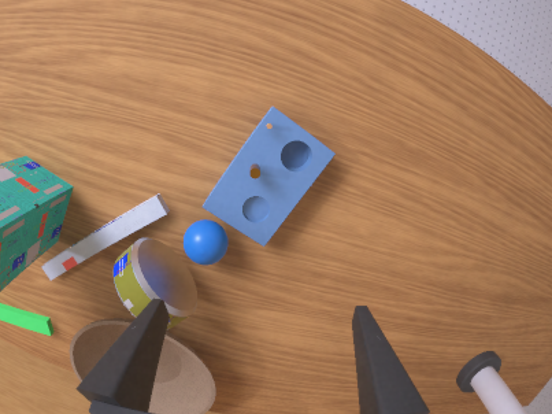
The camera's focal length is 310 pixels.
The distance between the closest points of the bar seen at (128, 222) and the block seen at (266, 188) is 4 centimeters.
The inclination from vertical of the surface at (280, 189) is 90 degrees.
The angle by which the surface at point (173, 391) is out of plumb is 57 degrees.
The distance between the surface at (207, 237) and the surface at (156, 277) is 6 centimeters.
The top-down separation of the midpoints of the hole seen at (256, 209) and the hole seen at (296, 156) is 6 centimeters.
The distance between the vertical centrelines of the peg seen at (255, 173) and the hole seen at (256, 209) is 4 centimeters.
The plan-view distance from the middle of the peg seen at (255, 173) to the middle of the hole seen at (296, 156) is 4 centimeters.
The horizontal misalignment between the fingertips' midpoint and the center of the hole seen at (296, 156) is 6 centimeters.
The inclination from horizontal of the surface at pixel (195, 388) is 39 degrees.
